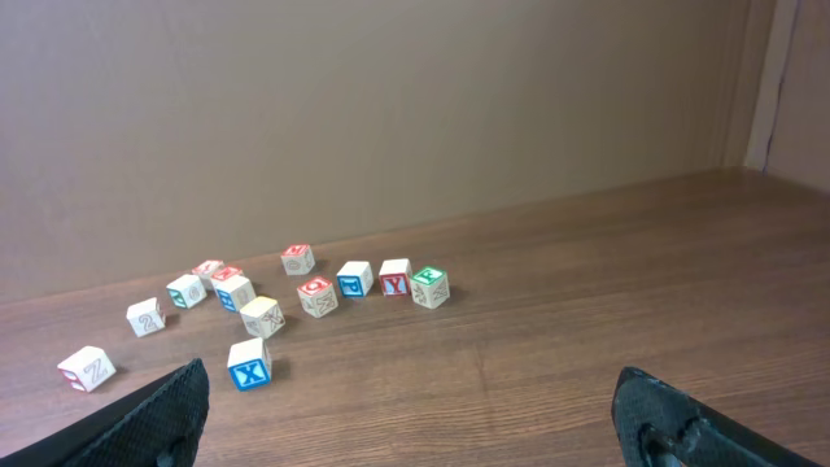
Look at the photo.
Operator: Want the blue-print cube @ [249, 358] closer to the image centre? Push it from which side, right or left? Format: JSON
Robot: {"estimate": "left"}
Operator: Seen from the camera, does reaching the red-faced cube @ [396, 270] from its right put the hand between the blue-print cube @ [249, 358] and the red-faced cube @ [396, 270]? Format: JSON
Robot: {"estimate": "no"}
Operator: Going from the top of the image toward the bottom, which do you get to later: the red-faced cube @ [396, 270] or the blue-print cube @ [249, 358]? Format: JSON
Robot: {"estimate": "the blue-print cube"}
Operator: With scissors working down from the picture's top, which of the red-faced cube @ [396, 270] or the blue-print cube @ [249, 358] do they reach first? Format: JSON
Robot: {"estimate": "the red-faced cube"}
